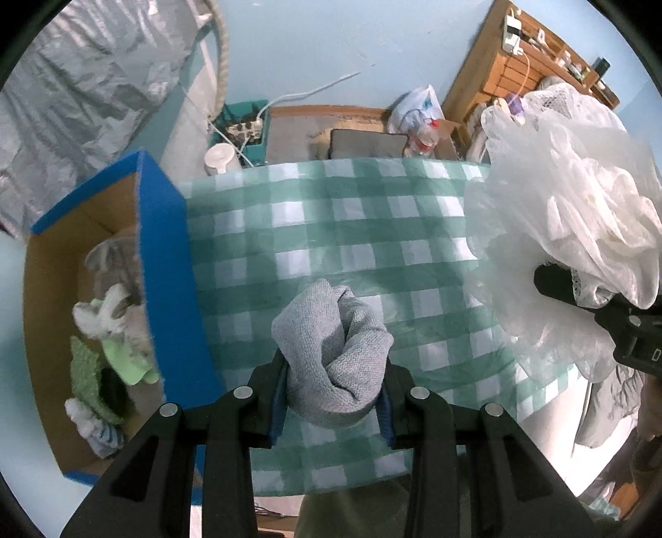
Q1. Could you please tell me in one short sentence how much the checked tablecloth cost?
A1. I'm afraid the photo can't show what the tablecloth cost.

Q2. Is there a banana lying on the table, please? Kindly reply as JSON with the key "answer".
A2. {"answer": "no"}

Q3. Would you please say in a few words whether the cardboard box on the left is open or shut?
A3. Open at the top

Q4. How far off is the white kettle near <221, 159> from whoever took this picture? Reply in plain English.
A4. From the viewpoint of this photo, the white kettle near <221, 159> is 79.9 centimeters away.

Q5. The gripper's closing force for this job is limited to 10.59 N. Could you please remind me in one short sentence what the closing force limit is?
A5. The closing force limit is 10.59 N.

